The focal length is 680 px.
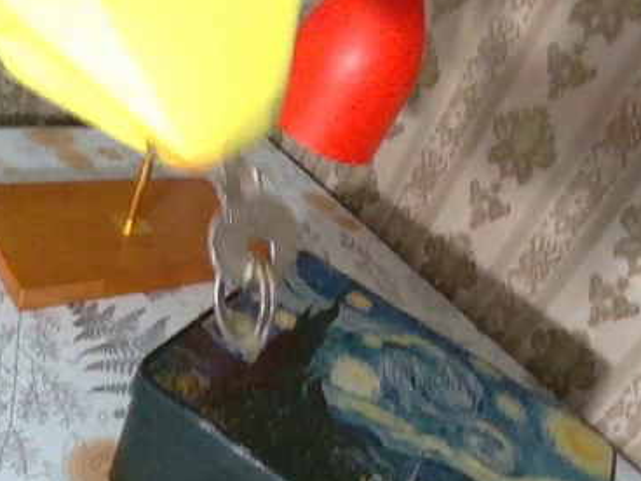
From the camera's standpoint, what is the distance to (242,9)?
0.275 feet

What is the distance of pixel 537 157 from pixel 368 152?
0.772 feet

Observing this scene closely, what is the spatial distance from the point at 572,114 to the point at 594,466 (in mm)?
308

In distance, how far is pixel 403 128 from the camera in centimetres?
69.5

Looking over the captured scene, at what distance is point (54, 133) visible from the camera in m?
0.64

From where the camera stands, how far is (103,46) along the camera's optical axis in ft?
0.26

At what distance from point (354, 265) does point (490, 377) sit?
24.2cm

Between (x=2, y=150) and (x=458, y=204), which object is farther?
(x=458, y=204)

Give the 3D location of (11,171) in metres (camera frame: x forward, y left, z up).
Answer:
(0.561, 0.252, 0.056)

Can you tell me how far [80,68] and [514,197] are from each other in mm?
569

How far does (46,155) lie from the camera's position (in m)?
0.60

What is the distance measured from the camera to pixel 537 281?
0.61m

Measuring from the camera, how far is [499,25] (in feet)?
2.01

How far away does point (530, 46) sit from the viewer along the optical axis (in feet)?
1.95

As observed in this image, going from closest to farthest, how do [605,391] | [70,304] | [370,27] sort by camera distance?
[370,27] < [70,304] < [605,391]

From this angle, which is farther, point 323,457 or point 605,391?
point 605,391

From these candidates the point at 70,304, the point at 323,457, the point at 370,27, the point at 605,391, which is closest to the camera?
the point at 323,457

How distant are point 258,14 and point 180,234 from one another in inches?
18.59

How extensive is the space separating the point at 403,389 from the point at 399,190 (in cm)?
35.5

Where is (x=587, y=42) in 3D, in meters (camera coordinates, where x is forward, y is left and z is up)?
(0.561, -0.218, 0.160)

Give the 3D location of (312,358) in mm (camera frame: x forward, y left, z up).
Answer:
(372, 4, -65)

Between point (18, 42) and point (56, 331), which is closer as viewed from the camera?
point (18, 42)

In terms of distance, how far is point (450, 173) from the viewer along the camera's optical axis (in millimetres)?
663
